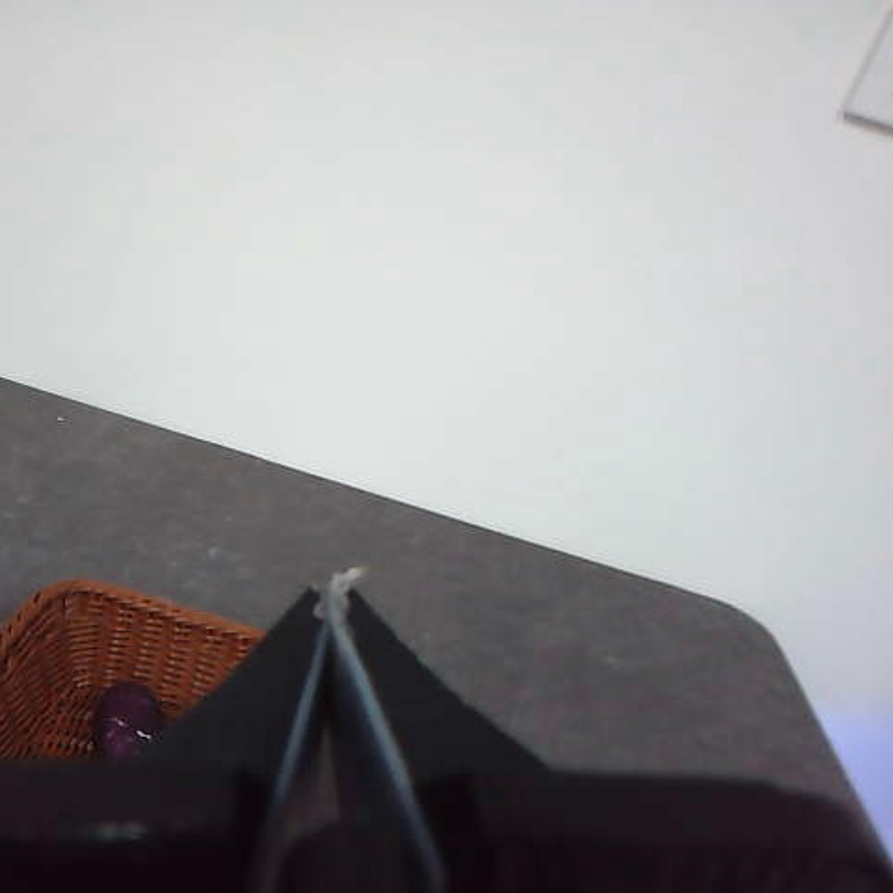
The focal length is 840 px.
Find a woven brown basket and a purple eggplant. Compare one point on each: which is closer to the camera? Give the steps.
Woven brown basket: at (84, 633), depth ≈ 53.3 cm
Purple eggplant: at (129, 717), depth ≈ 46.1 cm
Compare the depths: 46.1 < 53.3
Closer to the camera: purple eggplant
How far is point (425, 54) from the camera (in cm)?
71.3
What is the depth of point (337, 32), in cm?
71.6
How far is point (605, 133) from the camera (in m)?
0.71
